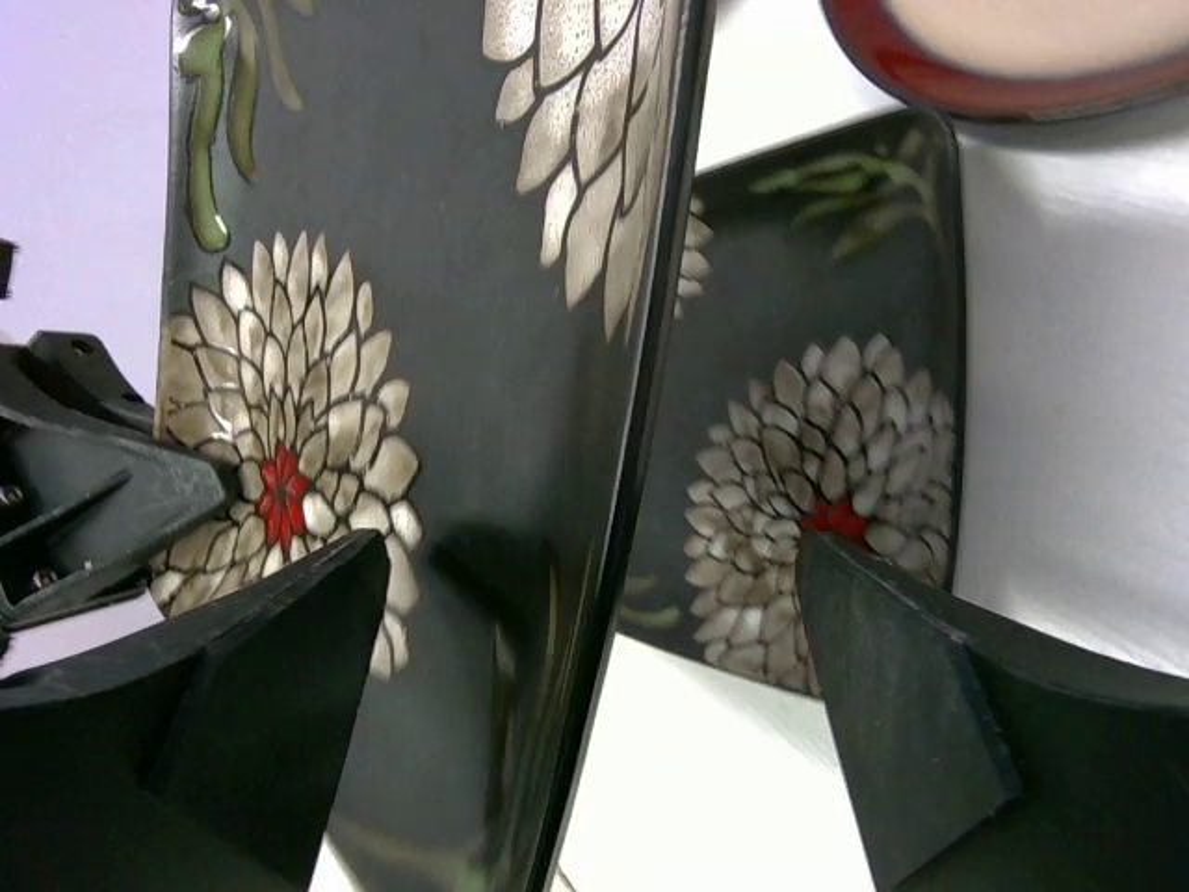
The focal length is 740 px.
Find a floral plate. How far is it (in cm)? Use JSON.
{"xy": [810, 398], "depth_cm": 27.0}
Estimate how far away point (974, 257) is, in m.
0.232
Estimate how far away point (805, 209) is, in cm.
26.4
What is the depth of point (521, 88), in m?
0.125
